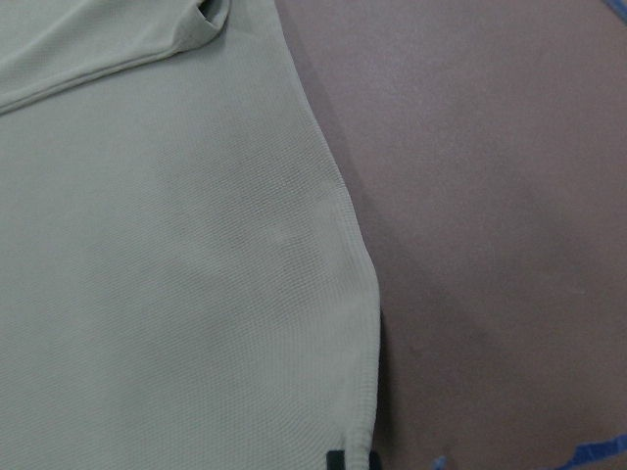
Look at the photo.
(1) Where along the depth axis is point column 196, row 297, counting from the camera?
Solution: about 25 centimetres
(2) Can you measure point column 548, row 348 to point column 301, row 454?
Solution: about 12 centimetres
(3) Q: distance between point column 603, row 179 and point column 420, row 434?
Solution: about 14 centimetres
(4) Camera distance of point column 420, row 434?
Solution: about 20 centimetres
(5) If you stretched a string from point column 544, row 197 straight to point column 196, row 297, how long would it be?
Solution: about 18 centimetres
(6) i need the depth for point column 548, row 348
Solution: about 19 centimetres
